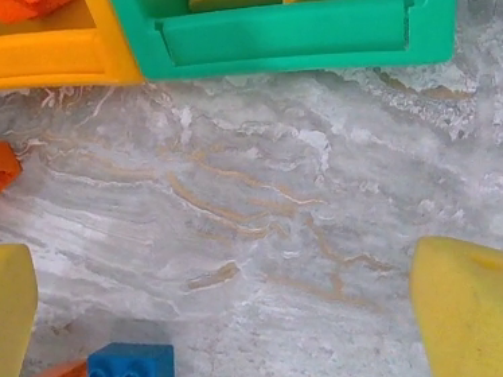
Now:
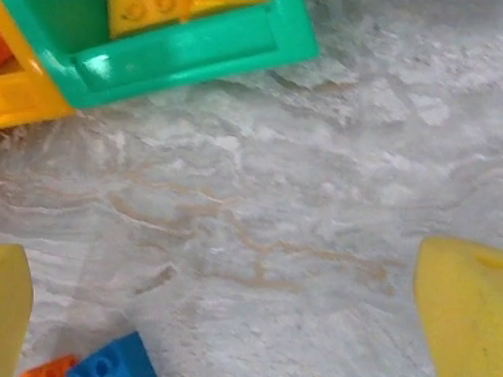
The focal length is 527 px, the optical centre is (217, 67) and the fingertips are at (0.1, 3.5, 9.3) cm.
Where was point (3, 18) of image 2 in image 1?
out of view
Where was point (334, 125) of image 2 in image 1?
[443, 138]
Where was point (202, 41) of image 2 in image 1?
[317, 25]
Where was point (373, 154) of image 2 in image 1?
[485, 176]
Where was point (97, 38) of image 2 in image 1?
[176, 0]
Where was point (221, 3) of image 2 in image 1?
out of view
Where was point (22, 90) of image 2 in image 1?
[89, 50]
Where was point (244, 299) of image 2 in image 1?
[316, 312]
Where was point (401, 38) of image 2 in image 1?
out of view
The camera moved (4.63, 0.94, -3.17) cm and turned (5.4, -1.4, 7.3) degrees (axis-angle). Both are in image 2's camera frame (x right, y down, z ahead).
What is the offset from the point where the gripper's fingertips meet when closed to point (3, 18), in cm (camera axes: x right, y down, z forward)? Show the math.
Match in image 1: out of view, so can't triangulate
Depth by eye ≈ 22.7 cm
Right of the camera = (x - centre x) * depth / focal length = (3 - 217) * 22.7 / 527 = -9.2 cm
Down from the camera = (y - centre y) * depth / focal length = (18 - 67) * 22.7 / 527 = -2.1 cm
Offset = (right, down, depth) - fingertips = (-9.2, -2.1, 22.7) - (0.1, 3.5, 9.3) = (-9.3, -5.6, 13.4) cm
Between the fingers? no
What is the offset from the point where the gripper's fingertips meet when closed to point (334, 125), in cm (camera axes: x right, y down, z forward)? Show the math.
Match in image 1: (443, 138)
Lens distortion: small
Without the rotation = (443, 138) rotated by (-5.4, 1.4, -7.3) degrees = (473, 159)
Parallax in x = 473 - 334 = 139 px
Pixels from centre = 473 - 217 = 256 px
Depth = (focal length * move right - pixels from centre * move ahead) / parallax = (527 * 4.63 - 256 * (-3.17)) / 139 = (2440.01 - (-811.52)) / 139 = 3251.53 / 139 = 23.4 cm
Right of the camera = (x - centre x) * depth / focal length = (334 - 217) * 23.4 / 527 = 5.2 cm
Down from the camera = (y - centre y) * depth / focal length = (125 - 67) * 23.4 / 527 = 2.6 cm
Offset = (right, down, depth) - fingertips = (5.2, 2.6, 23.4) - (0.1, 3.5, 9.3) = (5.1, -0.9, 14.1) cm
Between the fingers? no
